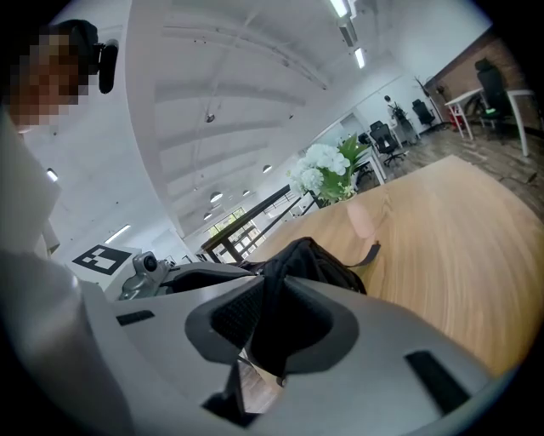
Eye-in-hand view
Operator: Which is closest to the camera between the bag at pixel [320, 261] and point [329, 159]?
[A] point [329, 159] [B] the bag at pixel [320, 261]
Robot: B
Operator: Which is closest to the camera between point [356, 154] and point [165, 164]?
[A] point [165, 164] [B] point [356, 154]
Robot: B
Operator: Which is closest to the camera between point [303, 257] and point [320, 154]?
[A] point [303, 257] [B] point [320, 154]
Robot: A
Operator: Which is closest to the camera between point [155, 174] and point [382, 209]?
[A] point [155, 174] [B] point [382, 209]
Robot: B
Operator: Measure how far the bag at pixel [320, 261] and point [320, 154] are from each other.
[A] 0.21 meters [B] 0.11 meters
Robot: A
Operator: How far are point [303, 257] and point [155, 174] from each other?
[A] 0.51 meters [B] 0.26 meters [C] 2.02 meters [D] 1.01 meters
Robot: C
